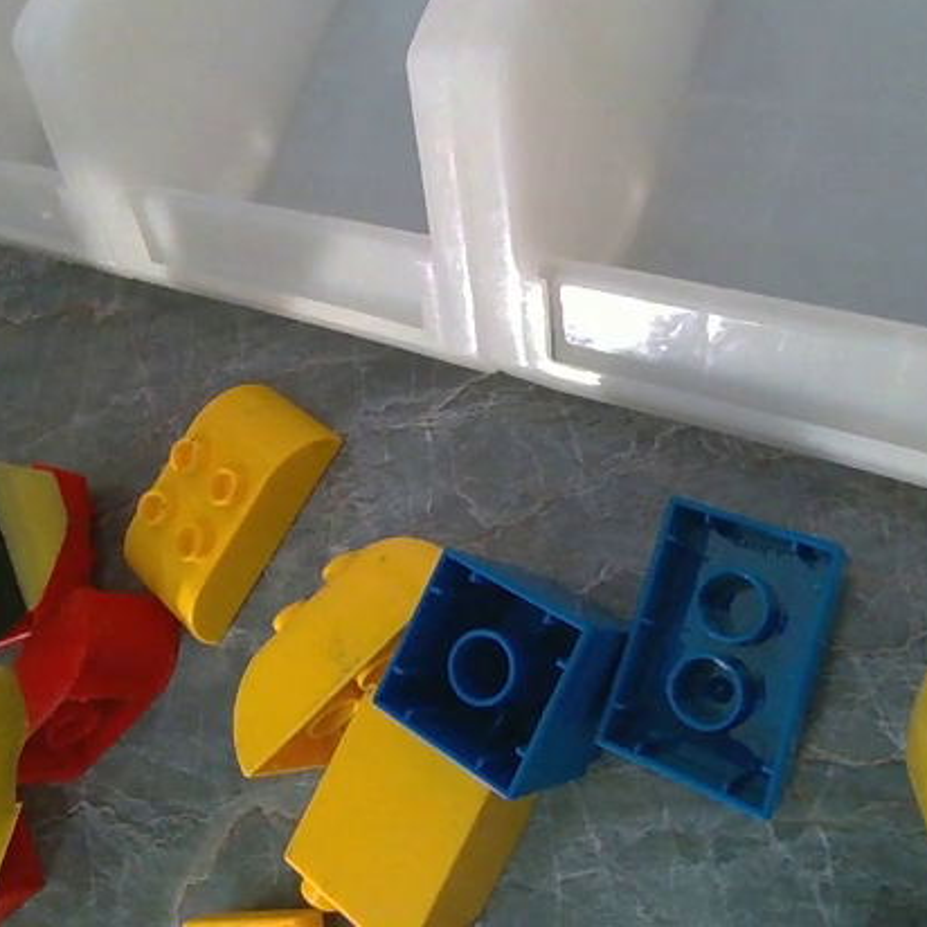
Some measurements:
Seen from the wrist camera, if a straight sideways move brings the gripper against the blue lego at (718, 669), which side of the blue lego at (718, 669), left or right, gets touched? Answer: left
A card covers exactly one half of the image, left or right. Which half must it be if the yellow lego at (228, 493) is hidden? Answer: left
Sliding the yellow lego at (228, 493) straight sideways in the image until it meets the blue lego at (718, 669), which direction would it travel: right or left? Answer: right
